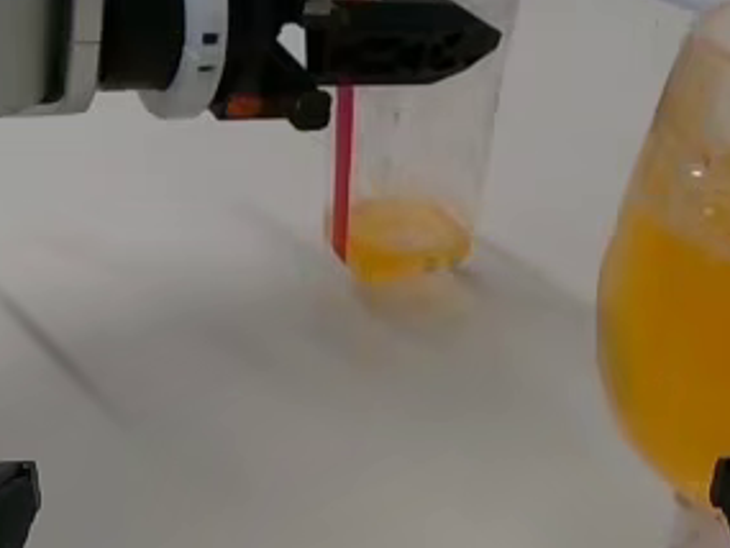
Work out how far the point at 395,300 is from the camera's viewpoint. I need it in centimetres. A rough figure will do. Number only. 40
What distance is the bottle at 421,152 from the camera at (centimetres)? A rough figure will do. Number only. 38
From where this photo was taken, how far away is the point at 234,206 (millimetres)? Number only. 468
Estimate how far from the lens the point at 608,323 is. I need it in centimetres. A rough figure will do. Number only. 20
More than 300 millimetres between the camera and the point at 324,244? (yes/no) yes
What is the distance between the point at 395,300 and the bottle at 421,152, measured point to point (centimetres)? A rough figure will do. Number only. 6
